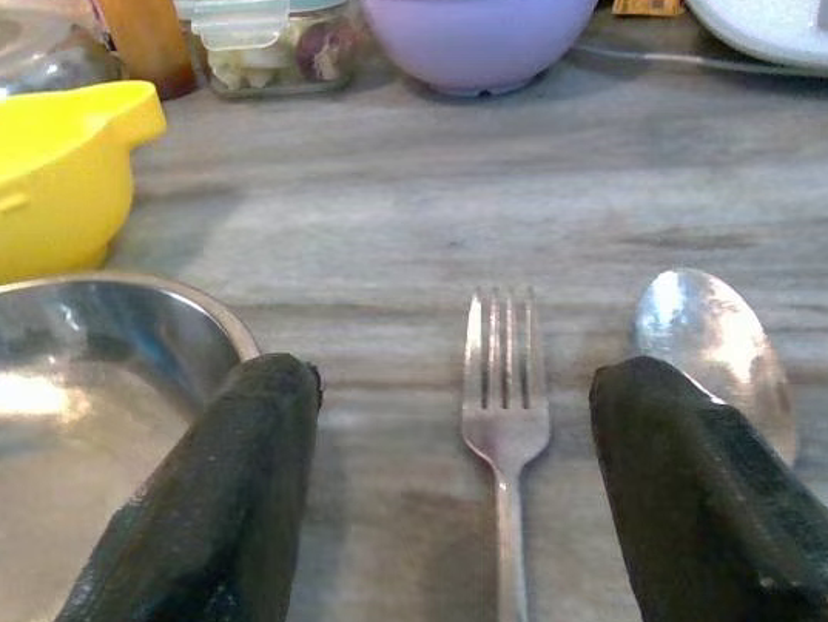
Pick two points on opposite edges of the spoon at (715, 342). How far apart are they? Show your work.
Real size ≈ 4.8 cm
Opposite edges: (646, 289), (790, 399)
Apparent size = √((790 - 646)² + (399 - 289)²) = 181 px
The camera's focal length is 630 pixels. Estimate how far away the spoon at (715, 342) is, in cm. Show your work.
Depth = focal length × real size / apparent size = 630 × 4.8 / 181 = 16.7 cm
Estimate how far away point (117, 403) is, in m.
0.178
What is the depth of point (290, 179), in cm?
30.1
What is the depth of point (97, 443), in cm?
17.3
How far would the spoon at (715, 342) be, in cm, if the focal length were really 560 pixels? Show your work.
Depth = focal length × real size / apparent size = 560 × 4.8 / 181 = 14.9 cm
